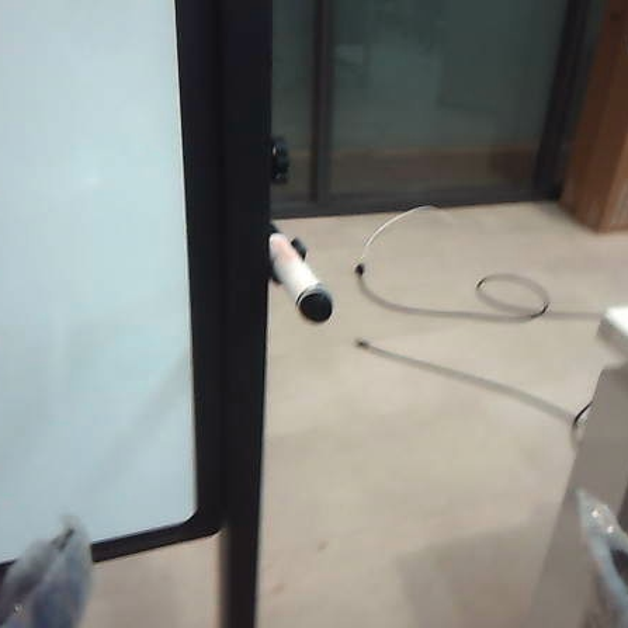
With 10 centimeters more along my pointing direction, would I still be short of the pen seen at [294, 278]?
Yes.
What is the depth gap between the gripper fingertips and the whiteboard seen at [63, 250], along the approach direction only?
The remaining forward travel before the fingers are even with the whiteboard seen at [63, 250] is 18.6 centimeters.
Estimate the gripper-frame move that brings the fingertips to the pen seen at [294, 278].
In the end effector's own frame, reaching the pen seen at [294, 278] takes a move of 4.0 centimeters left, 6.7 centimeters down and 18.9 centimeters forward.
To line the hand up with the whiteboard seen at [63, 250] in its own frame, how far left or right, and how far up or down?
To line the gripper up with the whiteboard seen at [63, 250] in its own frame, it should move 14.0 centimeters left and 5.2 centimeters down.
